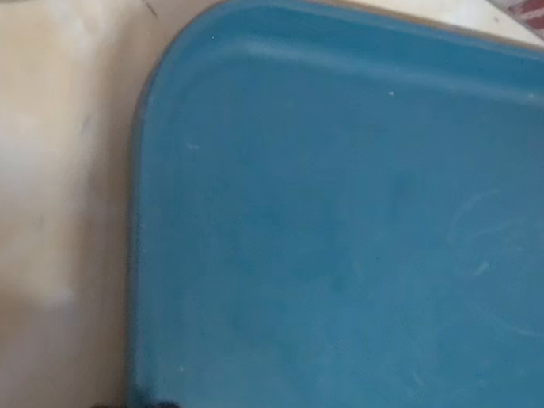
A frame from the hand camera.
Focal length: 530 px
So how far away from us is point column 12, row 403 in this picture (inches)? 3.6 in, roughly.
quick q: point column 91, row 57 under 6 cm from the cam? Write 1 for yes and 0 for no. 0
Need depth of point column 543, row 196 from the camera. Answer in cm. Roughly 18.3 cm.
